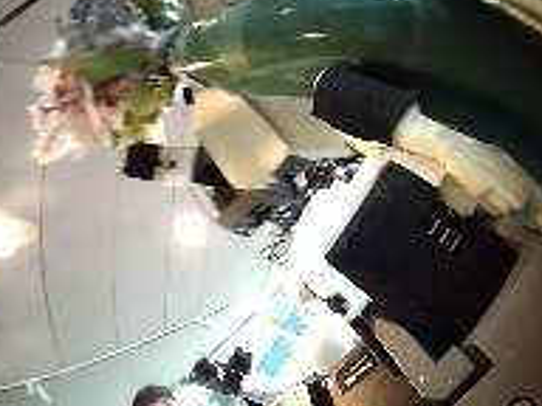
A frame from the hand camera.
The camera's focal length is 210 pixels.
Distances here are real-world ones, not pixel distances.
A straight line from the spot at pixel (86, 184) to the spot at pixel (153, 376) would be 210 cm long.
The range from the camera to the spot at pixel (86, 184) is 115 cm.
In this photo, of the spot at pixel (184, 362) and the spot at pixel (165, 370), the more distant one is the spot at pixel (184, 362).
The spot at pixel (184, 362) and the spot at pixel (97, 382) sit about 119 cm from each other.
The distance separating the spot at pixel (201, 294) and the spot at pixel (69, 325) is roughly 149 cm.
Between the spot at pixel (153, 376) and the spot at pixel (97, 382), the one lying at greater depth is the spot at pixel (153, 376).
Of the two, the spot at pixel (201, 294) and the spot at pixel (69, 325), the farther is the spot at pixel (201, 294).
